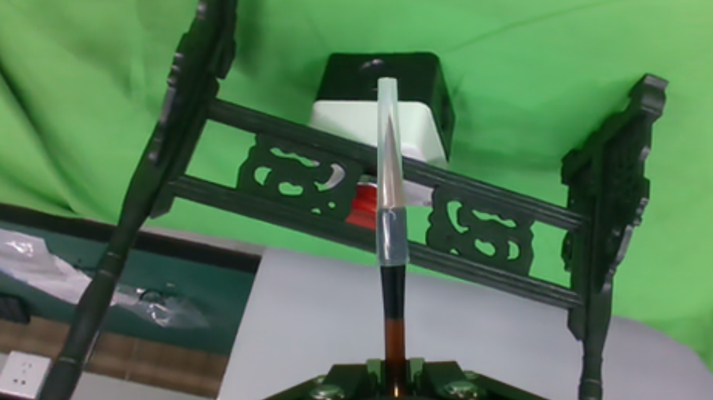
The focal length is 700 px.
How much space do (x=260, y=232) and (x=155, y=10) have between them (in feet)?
1.06

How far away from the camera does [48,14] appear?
456 millimetres

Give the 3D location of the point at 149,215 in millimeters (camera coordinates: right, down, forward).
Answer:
(-98, 7, 342)

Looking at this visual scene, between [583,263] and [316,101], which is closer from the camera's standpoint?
[583,263]

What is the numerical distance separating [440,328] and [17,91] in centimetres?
48.1

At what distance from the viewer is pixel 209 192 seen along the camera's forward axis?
0.35 metres

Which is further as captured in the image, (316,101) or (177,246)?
(177,246)

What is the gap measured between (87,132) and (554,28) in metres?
0.39

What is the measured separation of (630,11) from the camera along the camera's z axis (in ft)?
1.12

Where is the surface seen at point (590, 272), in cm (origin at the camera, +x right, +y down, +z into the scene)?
(12.7, 4.0, 37.5)

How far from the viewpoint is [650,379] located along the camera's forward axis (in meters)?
0.74

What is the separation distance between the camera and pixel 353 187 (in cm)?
37.2

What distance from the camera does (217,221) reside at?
2.332 ft

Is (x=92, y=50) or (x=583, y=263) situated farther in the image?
(x=92, y=50)

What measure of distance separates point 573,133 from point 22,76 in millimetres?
396

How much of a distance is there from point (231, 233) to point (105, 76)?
0.26m

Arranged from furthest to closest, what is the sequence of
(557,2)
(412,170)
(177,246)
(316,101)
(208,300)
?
1. (208,300)
2. (177,246)
3. (316,101)
4. (412,170)
5. (557,2)

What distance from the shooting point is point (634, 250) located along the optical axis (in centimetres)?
56.8

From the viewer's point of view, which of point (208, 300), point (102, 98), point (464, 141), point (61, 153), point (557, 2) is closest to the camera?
point (557, 2)

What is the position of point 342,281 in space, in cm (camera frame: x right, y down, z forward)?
(-1.6, 9.7, 83.0)

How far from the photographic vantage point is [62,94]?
21.38 inches

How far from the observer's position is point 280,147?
0.37 meters

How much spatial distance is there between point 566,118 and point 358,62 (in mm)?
135
